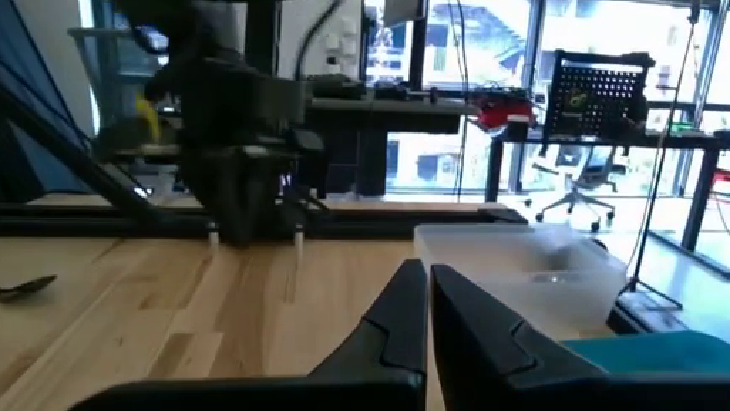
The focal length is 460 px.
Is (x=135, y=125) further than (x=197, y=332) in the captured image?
No

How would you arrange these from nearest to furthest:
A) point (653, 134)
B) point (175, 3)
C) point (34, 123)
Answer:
point (175, 3) < point (34, 123) < point (653, 134)

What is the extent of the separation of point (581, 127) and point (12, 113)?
2292mm

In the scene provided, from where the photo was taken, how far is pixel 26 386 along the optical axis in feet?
1.121

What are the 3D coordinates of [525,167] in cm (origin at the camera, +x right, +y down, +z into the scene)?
(124.0, -29.5, 347.5)

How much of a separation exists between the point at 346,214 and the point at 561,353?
0.631 m

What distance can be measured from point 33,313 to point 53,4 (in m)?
3.172

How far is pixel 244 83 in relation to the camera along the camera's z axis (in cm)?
34.2

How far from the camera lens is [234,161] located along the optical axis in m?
0.360

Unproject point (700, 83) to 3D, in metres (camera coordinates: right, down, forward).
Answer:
(2.758, -1.005, 3.584)

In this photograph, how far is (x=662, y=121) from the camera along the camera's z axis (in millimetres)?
2436

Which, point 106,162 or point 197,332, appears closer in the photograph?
point 106,162

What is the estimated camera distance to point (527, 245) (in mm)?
538

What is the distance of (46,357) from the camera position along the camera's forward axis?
37.2 cm

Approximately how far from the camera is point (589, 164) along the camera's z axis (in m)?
3.307

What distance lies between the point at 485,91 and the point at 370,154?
1.004m

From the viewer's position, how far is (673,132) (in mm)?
2397

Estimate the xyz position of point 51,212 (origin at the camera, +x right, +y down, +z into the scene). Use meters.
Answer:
(-0.421, 0.010, 0.642)

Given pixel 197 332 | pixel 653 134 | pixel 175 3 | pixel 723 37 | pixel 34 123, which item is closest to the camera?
pixel 175 3

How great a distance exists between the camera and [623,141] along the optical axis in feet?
7.510

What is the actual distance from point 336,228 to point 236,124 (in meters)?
0.302

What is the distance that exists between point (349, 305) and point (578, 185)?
3365 mm

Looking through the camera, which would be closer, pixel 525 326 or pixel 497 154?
pixel 525 326
